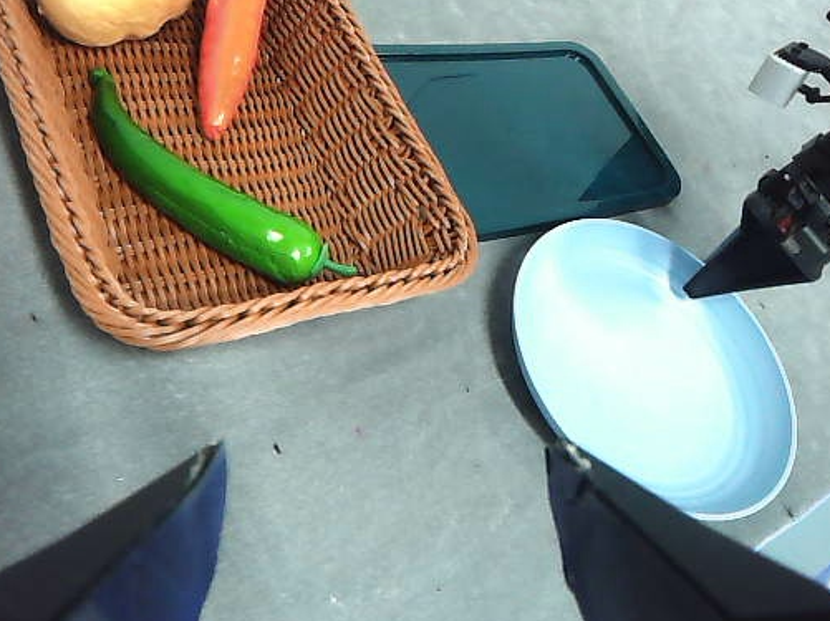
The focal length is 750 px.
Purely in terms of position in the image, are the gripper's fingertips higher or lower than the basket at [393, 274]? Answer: Lower.
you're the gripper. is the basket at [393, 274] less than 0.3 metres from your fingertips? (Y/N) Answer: Y.
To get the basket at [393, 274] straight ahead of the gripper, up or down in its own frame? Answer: Down.
